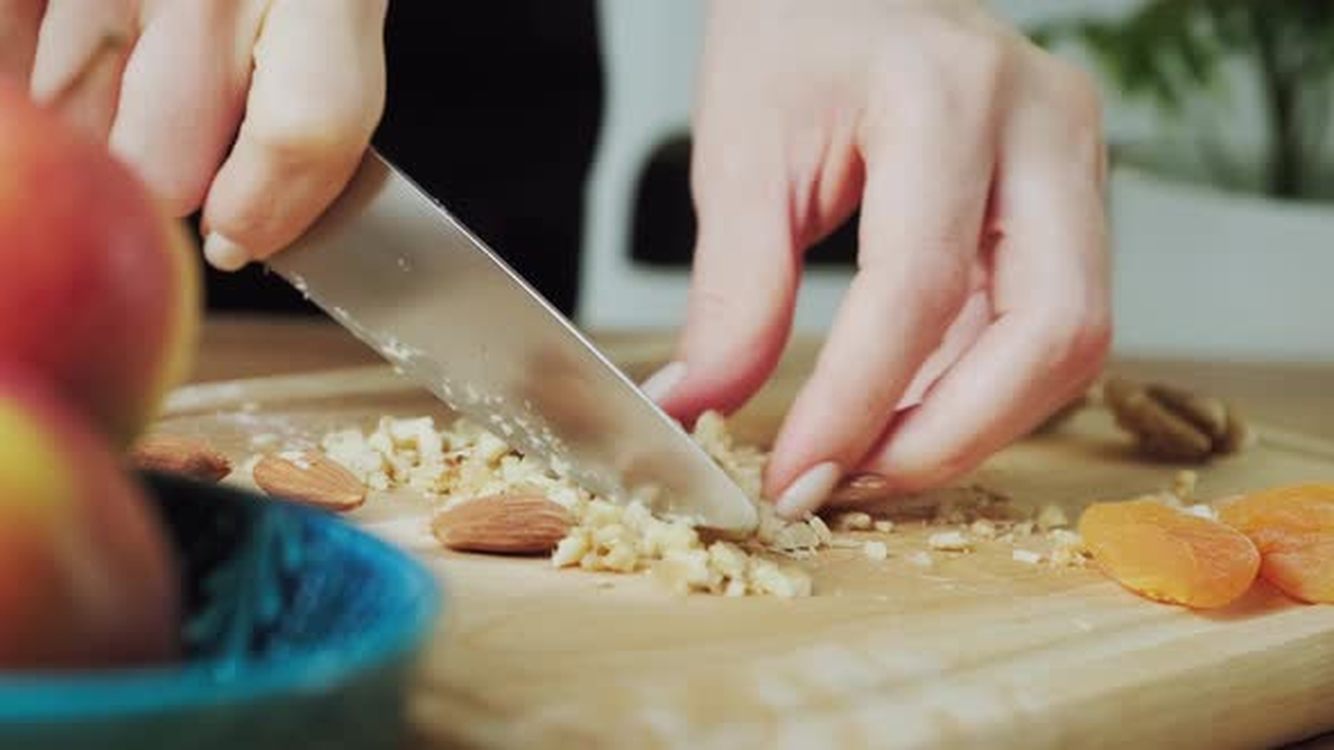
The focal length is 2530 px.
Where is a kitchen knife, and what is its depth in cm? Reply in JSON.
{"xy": [496, 349], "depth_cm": 49.1}
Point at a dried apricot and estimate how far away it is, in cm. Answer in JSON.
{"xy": [1170, 552], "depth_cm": 46.9}
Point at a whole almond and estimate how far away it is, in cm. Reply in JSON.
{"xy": [503, 525], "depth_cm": 46.2}
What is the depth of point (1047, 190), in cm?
53.6
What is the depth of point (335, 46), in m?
0.46
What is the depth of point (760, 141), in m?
0.55
